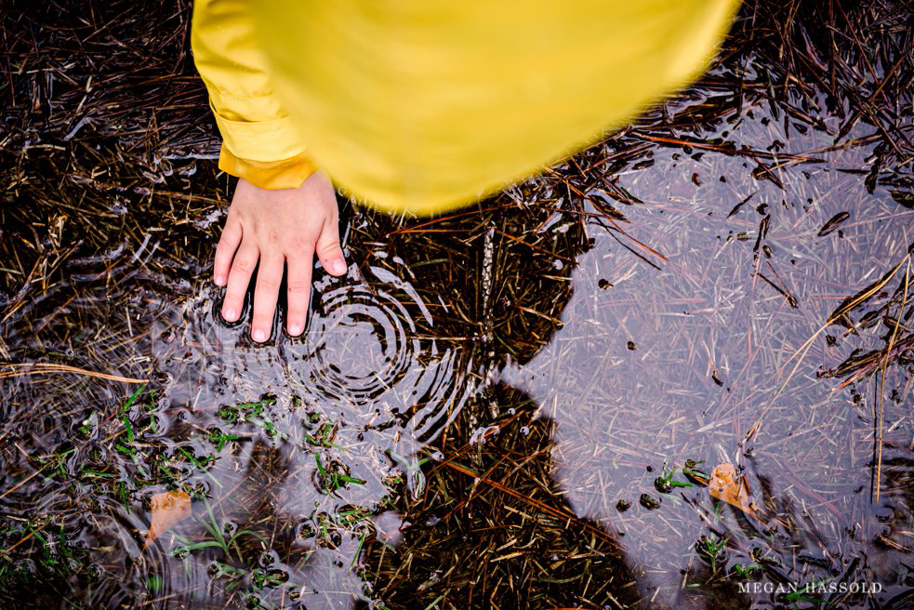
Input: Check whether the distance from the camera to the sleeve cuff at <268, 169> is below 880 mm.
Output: Yes.
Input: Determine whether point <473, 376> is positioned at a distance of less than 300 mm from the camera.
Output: No.
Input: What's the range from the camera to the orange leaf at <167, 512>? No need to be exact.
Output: 565 mm.
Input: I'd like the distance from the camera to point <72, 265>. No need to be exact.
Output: 591 mm.
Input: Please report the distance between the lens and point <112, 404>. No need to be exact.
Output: 575 mm.
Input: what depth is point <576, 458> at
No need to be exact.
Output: 583 mm.
